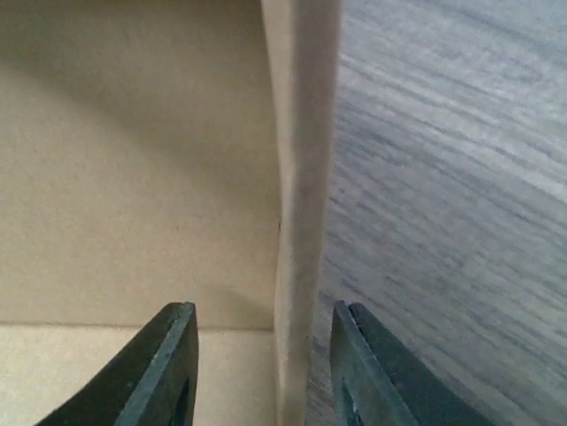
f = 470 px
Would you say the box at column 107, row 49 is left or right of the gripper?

Left.

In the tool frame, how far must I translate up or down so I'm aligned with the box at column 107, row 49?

Up by 2.1 inches.

